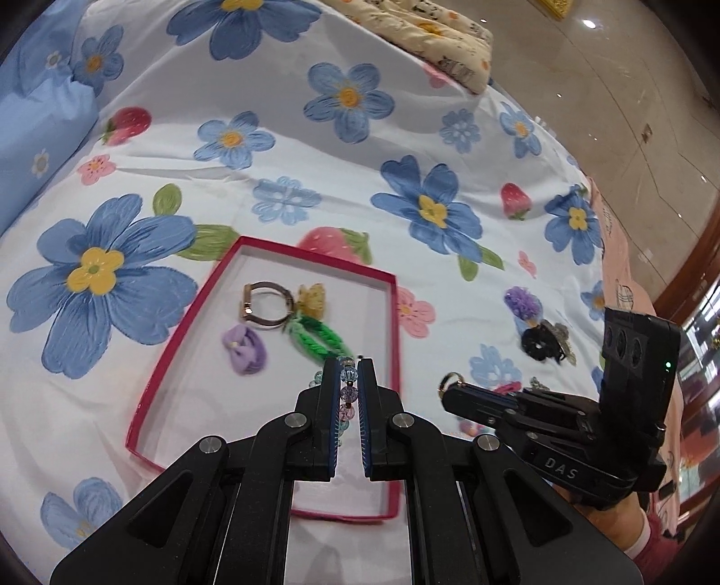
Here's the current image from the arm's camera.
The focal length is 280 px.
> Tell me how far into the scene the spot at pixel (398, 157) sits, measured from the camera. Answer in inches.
20 inches
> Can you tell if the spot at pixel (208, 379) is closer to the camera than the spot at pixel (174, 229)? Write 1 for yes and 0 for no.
1
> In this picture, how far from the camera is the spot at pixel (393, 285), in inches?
14 inches
